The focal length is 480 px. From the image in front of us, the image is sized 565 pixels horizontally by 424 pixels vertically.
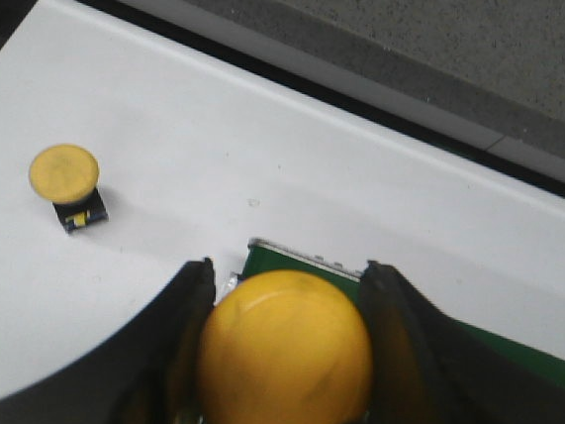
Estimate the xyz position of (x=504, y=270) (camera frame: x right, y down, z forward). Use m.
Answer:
(0.187, 0.049, 0.414)

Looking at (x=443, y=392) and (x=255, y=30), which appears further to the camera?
(x=255, y=30)

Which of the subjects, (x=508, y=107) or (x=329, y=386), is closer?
(x=329, y=386)

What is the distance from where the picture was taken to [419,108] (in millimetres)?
408

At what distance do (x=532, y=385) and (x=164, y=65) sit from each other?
393mm

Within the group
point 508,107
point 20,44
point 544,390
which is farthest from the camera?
point 20,44

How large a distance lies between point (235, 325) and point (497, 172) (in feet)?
1.327

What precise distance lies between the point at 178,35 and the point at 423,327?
0.391 metres

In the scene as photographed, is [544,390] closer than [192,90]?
Yes

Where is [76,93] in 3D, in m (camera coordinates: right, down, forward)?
(-0.163, -0.094, 0.384)

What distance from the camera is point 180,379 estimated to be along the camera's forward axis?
3.76 inches

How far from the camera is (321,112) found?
16.83 inches

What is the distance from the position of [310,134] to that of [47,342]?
25.1cm

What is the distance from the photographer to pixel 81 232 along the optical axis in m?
0.351

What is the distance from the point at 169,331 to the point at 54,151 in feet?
0.789

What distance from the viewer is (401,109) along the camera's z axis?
421 mm

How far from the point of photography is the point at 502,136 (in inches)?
16.15

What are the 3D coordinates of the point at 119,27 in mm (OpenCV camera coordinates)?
(-140, -158, 411)

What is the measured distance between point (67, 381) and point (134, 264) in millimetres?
291

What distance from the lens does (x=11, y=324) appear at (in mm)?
323

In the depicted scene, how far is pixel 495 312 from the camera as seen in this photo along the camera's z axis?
40.0 centimetres

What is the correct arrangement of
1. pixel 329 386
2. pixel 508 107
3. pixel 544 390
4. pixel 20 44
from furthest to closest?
1. pixel 20 44
2. pixel 508 107
3. pixel 329 386
4. pixel 544 390

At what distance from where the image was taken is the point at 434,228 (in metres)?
0.413
